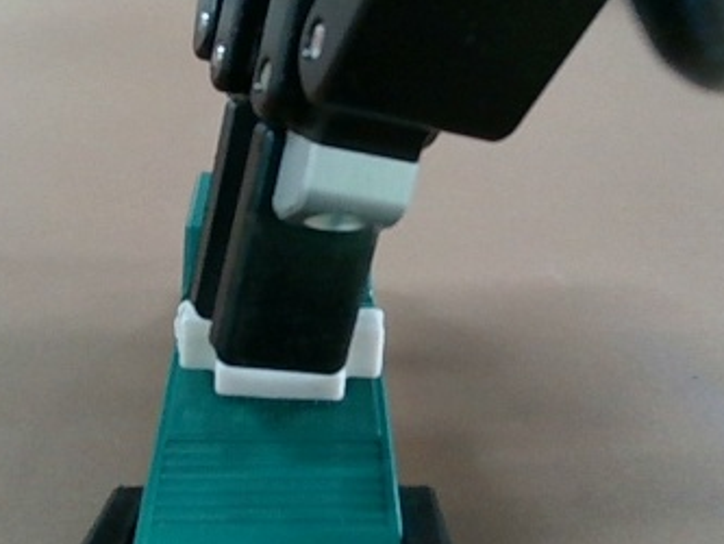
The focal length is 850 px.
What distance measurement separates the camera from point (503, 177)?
31.4 cm

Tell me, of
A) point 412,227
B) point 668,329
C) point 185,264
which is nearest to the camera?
point 185,264

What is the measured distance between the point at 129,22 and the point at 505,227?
25.5 cm

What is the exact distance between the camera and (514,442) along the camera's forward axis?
0.652 ft

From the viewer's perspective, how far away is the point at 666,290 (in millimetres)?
258

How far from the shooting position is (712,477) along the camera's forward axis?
0.640ft

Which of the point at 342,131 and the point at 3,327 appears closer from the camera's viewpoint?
the point at 342,131

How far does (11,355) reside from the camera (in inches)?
8.18

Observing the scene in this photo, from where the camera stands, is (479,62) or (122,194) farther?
(122,194)

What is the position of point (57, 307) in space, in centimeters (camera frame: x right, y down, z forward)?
(-8.2, 1.0, 22.5)

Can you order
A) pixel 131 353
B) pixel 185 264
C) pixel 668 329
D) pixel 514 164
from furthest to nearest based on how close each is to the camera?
pixel 514 164 → pixel 668 329 → pixel 131 353 → pixel 185 264

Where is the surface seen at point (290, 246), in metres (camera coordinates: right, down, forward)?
(-0.012, -0.004, 0.134)

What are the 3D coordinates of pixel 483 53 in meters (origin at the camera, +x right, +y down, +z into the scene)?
(0.015, -0.028, 0.107)

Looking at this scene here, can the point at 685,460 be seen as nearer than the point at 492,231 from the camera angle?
Yes

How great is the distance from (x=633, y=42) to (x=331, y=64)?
41.4 cm

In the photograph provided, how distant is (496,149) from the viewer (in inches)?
13.18

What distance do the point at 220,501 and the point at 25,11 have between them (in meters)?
0.39

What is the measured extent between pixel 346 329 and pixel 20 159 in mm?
198

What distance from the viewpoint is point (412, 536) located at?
13.9 cm

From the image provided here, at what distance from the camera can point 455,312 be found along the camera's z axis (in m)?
0.24

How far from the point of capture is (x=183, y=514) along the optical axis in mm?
131

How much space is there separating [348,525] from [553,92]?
1.001 ft

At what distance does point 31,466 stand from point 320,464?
0.07m
